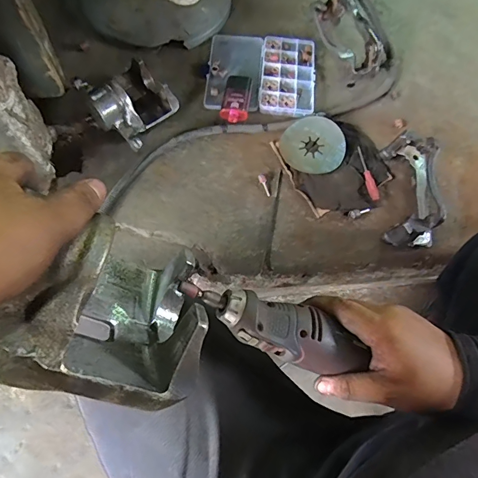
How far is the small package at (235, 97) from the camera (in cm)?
68.2
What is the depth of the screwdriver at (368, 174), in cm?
64.8
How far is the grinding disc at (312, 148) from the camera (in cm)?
66.0
